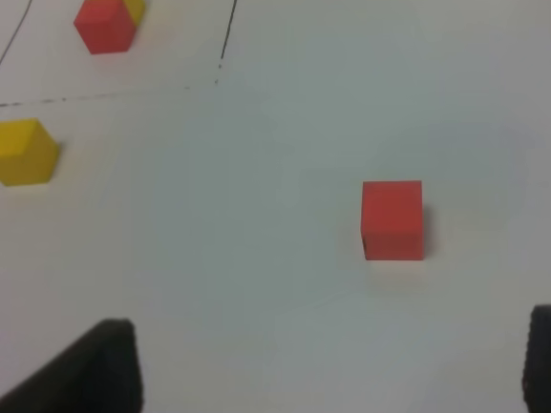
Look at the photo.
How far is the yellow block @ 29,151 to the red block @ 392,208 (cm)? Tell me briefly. The actual distance between the yellow block @ 29,151 and the red block @ 392,208 is close to 30.1cm.
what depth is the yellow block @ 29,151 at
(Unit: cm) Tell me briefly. The distance between the lens and the yellow block @ 29,151 is 47.8cm.
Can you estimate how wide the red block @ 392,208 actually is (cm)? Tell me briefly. Measured across, the red block @ 392,208 comes to 3.9cm.
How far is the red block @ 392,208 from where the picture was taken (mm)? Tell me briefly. Seen from the camera, the red block @ 392,208 lies at a depth of 381mm.
